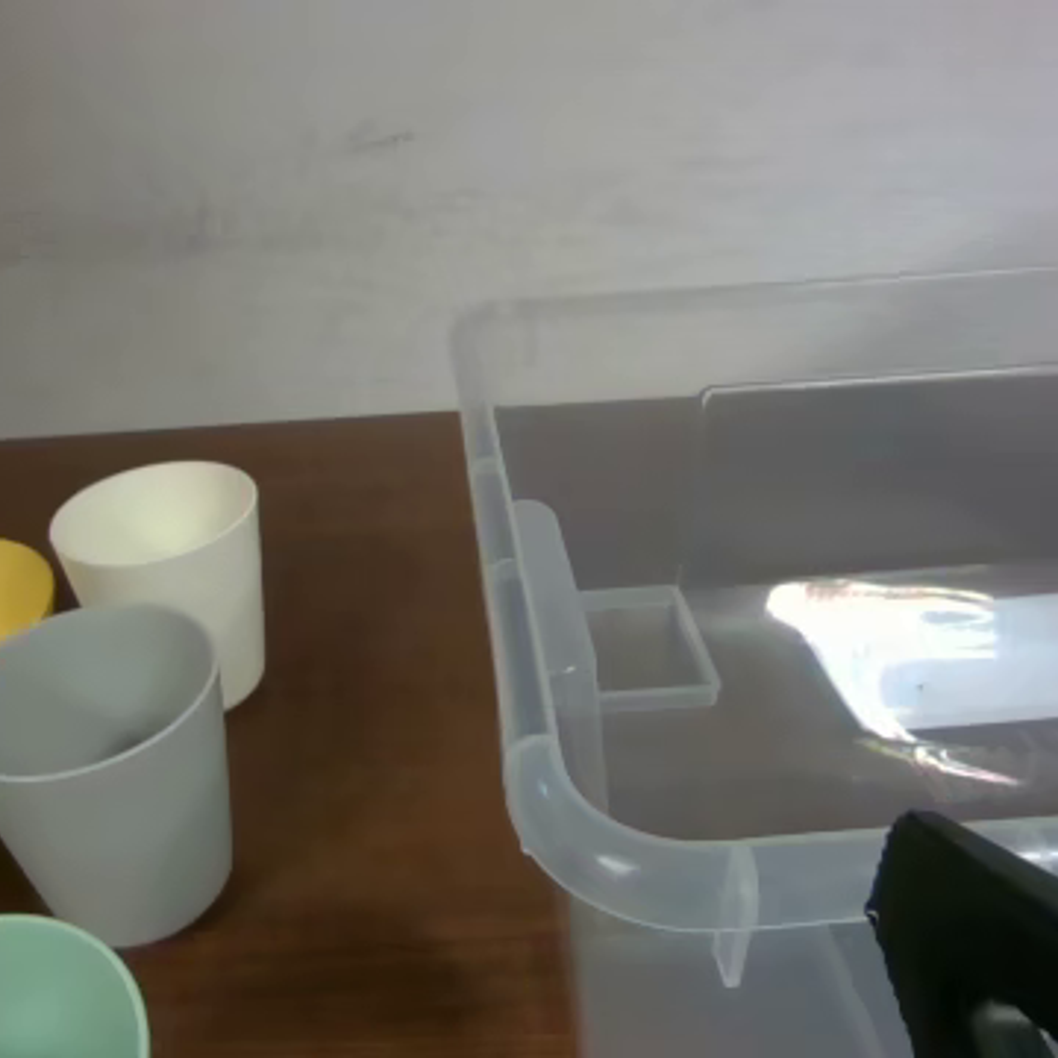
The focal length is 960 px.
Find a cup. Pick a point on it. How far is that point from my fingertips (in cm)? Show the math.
Where the fingertips would meet: at (424, 869), depth ~ 9.5 cm
Cup: at (157, 530), depth ~ 37.8 cm
Ahead = object depth - fingertip depth = 37.8 - 9.5 = 28.3 cm
Right of the fingertips ~ -10.8 cm
Down from the fingertips ~ -3.4 cm
Total distance = sqrt(ahead**2 + right**2 + down**2) = sqrt(28.3**2 + (-10.8)**2 + (-3.4)**2) = 30.5 cm
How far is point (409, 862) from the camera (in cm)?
31.0
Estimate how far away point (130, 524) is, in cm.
37.3
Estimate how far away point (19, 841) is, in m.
0.26
